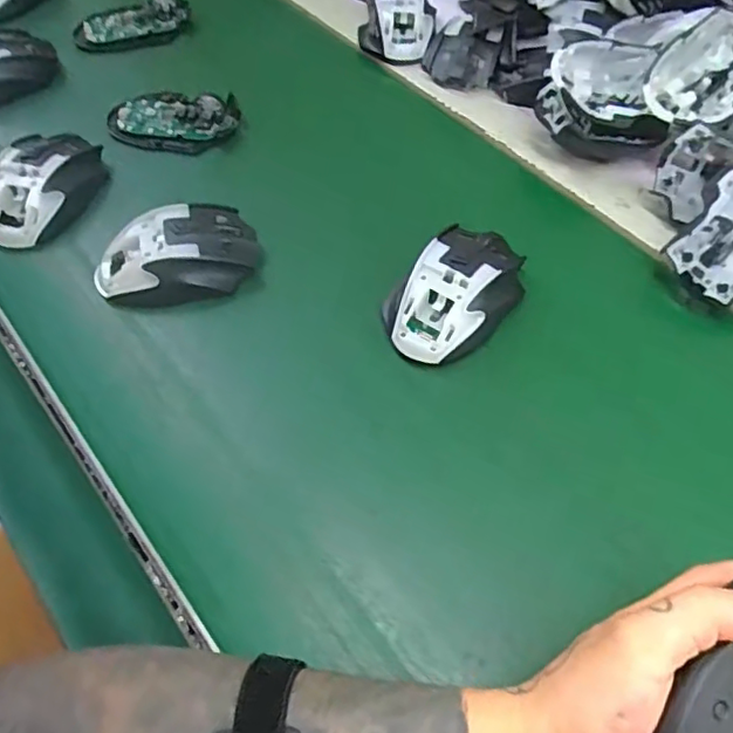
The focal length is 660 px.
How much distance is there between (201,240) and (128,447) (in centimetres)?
15.7

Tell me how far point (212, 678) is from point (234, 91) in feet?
1.650

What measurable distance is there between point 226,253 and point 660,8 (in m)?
0.450

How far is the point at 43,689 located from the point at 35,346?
274mm

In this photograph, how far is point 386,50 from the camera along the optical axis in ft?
2.032

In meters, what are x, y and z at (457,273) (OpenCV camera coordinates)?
(0.061, -0.062, 0.438)

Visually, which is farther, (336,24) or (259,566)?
(336,24)

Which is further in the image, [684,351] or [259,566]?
[684,351]

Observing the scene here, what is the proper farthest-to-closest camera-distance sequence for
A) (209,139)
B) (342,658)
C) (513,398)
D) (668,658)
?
(209,139)
(513,398)
(342,658)
(668,658)

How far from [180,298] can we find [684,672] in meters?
0.376

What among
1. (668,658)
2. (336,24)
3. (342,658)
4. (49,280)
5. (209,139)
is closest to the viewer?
(668,658)

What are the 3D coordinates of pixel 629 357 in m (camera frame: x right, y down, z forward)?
(0.174, -0.006, 0.436)

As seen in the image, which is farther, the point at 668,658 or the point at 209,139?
the point at 209,139

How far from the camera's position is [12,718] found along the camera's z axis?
258 mm

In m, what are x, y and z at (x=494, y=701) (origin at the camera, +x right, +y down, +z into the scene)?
(0.050, 0.132, 0.262)

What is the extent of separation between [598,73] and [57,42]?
1.677ft

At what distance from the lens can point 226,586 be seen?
374 millimetres

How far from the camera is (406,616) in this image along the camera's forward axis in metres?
0.363

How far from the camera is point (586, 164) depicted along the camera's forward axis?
54.5cm

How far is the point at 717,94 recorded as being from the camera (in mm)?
505

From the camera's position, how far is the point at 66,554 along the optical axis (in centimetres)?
37.3

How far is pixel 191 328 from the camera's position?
0.462 metres

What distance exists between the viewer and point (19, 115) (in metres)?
0.599
